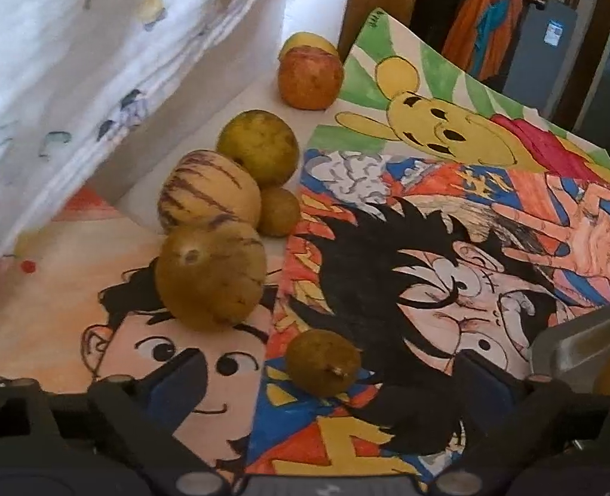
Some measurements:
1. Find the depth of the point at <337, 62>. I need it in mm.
It's about 390 millimetres away.
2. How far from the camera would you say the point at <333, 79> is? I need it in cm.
About 38.5 centimetres from the camera.
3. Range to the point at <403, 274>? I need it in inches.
The depth is 9.5 inches.
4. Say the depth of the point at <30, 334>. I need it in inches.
Depth: 6.2 inches.
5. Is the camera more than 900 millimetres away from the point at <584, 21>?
Yes
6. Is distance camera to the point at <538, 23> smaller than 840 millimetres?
No
